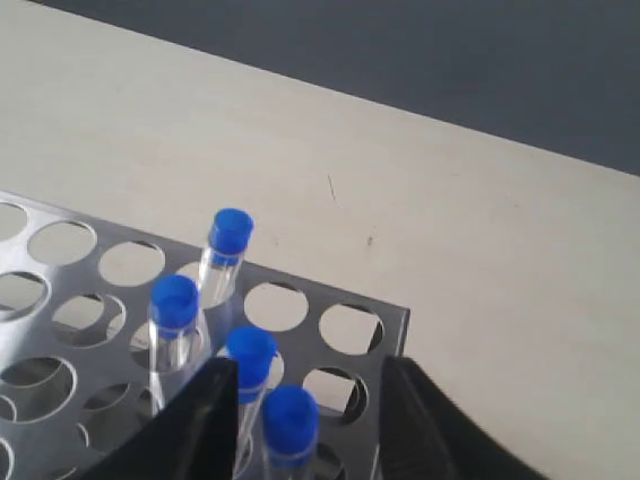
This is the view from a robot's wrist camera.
how far up or down should you move the gripper, in its own frame, to line up on the blue-capped tube at column 221, row 260? Reply in plain English.
11mm up.

How far does the blue-capped tube at column 221, row 260 sit to either side of the jaws? Reply in plain English.
It's 26mm to the left.

